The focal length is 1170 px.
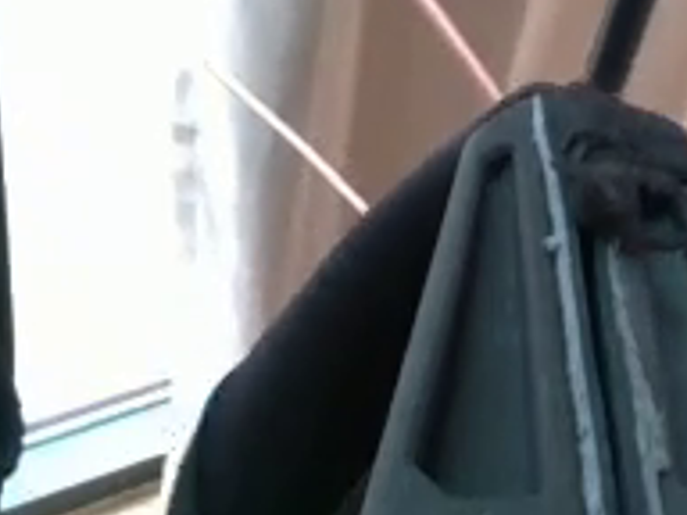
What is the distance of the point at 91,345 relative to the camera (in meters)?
1.324

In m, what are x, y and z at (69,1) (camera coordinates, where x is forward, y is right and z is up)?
(0.926, -0.209, 0.199)

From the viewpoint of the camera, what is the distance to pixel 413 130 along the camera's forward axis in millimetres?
836

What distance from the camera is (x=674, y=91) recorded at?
0.890 metres

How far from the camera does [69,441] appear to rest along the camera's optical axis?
144.0cm

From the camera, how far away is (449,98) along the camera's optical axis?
31.74 inches

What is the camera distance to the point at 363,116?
0.841 m

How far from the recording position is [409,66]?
796 mm

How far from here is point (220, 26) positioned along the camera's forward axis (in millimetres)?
677

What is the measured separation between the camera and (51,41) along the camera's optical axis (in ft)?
3.127
